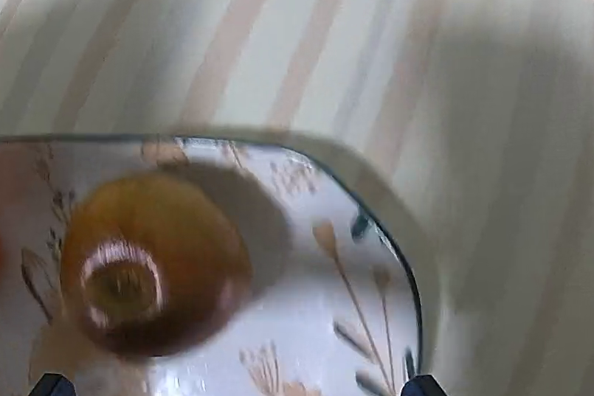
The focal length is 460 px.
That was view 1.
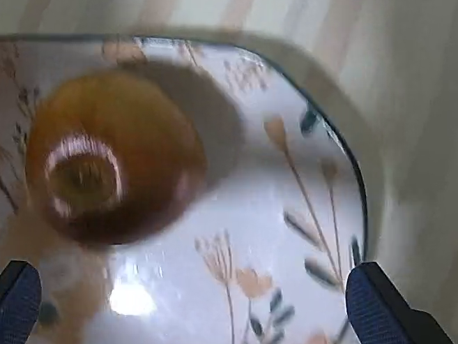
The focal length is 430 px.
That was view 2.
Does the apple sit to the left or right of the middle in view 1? left
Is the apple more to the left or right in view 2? left
